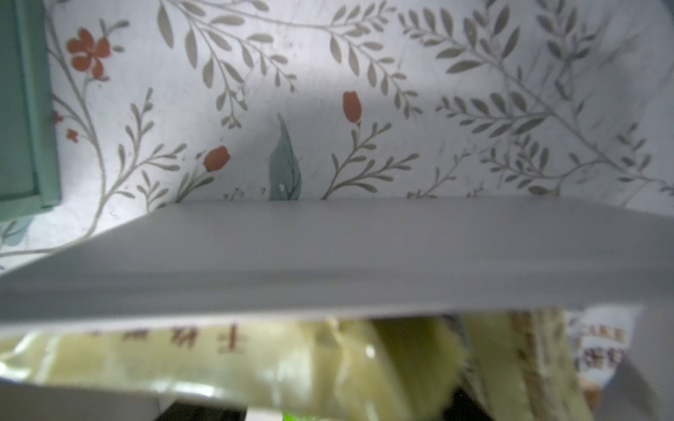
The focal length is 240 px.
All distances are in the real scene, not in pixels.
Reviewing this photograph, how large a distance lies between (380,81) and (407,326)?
0.071m

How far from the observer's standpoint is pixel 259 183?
0.086m

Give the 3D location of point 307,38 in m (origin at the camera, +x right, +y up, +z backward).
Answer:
(-0.006, 0.051, -0.077)

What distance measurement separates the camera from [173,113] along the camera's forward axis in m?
0.080

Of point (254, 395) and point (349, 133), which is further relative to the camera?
point (349, 133)

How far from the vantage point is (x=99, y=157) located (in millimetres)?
81

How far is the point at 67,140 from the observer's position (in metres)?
0.080

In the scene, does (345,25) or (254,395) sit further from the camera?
(345,25)

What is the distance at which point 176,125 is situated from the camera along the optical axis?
0.081m

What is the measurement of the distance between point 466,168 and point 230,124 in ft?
0.285

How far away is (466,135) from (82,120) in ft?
0.437

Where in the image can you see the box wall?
[364, 254]

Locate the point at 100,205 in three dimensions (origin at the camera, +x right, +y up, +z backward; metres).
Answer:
(-0.081, 0.000, -0.085)

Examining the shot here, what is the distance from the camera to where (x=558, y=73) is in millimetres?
83

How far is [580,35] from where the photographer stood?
3.18 inches

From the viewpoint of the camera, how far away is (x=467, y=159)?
88 millimetres

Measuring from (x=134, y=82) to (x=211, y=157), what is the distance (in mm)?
32

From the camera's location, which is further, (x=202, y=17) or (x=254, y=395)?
(x=202, y=17)
